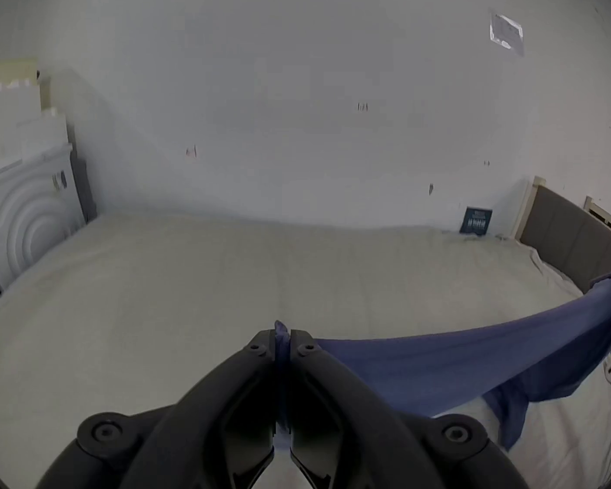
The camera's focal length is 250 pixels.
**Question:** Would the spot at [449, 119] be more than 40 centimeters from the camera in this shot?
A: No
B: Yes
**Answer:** B

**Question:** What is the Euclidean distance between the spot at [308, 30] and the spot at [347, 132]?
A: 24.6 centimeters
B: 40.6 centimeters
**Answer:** B

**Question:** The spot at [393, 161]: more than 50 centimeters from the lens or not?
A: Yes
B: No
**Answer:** A

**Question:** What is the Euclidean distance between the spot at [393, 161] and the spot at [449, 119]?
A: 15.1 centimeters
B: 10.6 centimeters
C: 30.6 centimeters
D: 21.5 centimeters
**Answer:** C

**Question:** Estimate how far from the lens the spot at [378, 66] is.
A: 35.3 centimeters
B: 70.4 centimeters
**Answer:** B

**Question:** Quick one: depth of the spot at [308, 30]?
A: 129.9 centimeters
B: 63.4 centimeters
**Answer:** B

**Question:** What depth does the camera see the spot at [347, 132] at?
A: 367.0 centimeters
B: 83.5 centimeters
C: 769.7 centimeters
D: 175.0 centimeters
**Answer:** B

